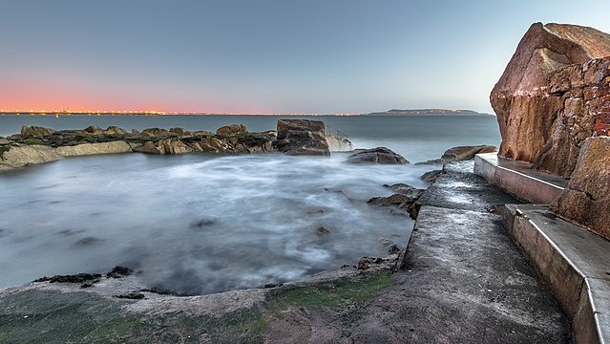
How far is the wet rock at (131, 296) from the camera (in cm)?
326.4
